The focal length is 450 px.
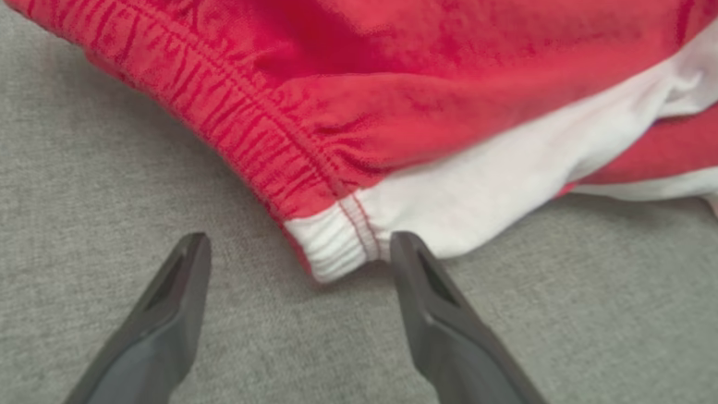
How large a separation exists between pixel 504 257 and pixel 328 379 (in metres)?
0.075

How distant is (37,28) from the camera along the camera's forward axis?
0.517 feet

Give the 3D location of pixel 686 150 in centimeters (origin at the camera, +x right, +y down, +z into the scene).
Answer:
(10.9, -1.7, 16.1)

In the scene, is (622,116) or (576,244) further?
(576,244)

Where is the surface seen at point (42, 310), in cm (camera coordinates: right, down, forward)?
(-7.5, 2.6, 10.0)

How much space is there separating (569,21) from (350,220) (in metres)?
0.097

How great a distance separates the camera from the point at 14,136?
125 mm

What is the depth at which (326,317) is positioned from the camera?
12.3cm

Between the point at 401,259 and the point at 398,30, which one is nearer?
the point at 401,259

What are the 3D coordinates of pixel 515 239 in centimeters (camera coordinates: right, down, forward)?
(5.4, 1.3, 16.4)

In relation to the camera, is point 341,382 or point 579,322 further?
point 579,322

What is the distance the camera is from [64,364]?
0.095m

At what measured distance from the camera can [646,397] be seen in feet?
0.480

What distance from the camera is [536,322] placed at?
0.482 feet

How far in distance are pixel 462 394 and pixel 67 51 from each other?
0.553ft

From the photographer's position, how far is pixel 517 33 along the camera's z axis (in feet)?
0.461

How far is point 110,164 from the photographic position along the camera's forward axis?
0.424 ft

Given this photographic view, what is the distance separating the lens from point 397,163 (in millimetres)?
120

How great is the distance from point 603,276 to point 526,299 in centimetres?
3.7

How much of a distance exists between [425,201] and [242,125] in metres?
0.053

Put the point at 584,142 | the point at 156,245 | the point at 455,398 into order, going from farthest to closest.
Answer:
the point at 584,142 → the point at 156,245 → the point at 455,398

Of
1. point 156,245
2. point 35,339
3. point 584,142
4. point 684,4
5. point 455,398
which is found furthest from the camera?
point 684,4

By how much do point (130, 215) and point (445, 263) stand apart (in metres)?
0.096
